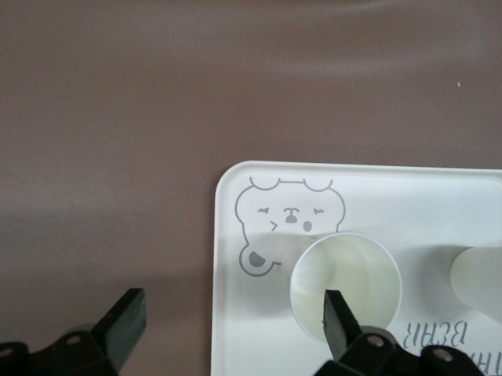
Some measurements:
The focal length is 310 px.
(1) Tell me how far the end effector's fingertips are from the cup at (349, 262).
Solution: 15.0cm, roughly.
